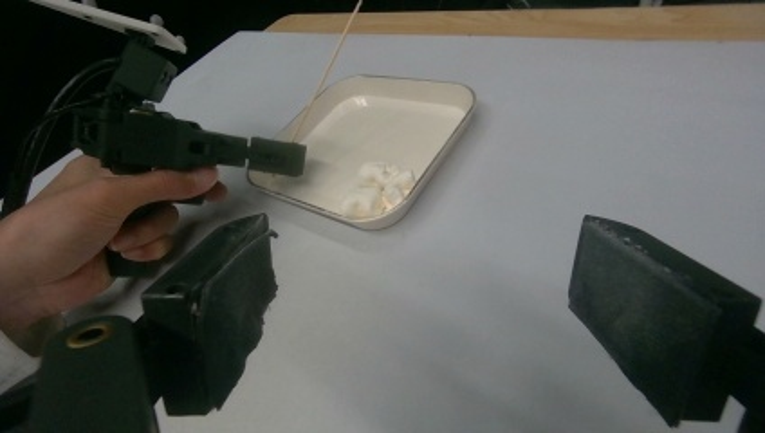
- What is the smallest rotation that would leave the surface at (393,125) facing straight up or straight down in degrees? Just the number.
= 0
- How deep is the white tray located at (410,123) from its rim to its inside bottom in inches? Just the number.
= 0.7
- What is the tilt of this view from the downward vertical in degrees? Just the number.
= 44
